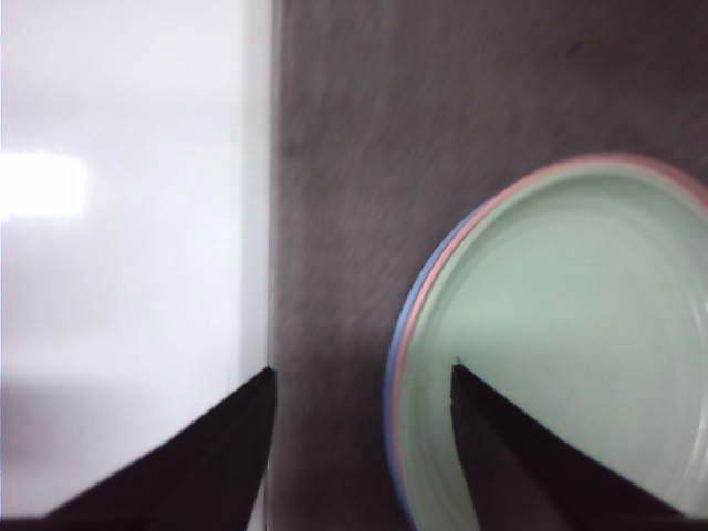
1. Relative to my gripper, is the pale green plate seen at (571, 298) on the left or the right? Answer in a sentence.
To reach the pale green plate seen at (571, 298), the hand has to go right.
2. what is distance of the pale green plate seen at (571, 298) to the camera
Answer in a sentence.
From the viewpoint of this photo, the pale green plate seen at (571, 298) is 9.7 inches away.
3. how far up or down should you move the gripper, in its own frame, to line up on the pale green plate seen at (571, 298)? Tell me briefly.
Go 1.3 inches down.
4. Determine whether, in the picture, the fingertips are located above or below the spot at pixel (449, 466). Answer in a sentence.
In the picture, the fingertips are above the spot at pixel (449, 466).
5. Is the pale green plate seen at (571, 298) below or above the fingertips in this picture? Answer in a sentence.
In the picture, the pale green plate seen at (571, 298) is above the fingertips.
